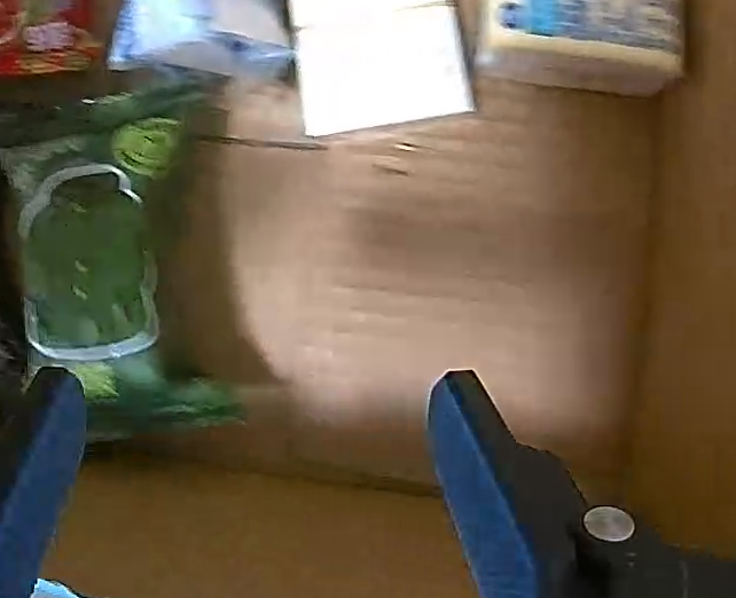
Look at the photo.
what depth is the spot at (485,475) at
A: 15 cm
B: 4 cm
C: 6 cm
D: 9 cm
D
what depth is the spot at (646,67) at
A: 9 cm
B: 43 cm
C: 19 cm
D: 93 cm
C
what depth is the spot at (703,71) at
A: 35 cm
B: 20 cm
B
what depth is the spot at (523,237) at
A: 24 cm
B: 46 cm
C: 6 cm
D: 12 cm
A
